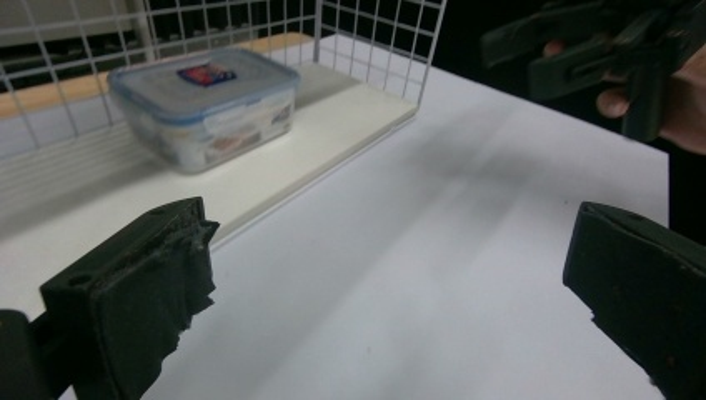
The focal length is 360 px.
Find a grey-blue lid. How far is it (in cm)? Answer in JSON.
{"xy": [207, 109], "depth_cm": 23.8}
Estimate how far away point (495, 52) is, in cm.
28.7
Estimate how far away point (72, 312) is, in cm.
5.4
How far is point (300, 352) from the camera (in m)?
0.189
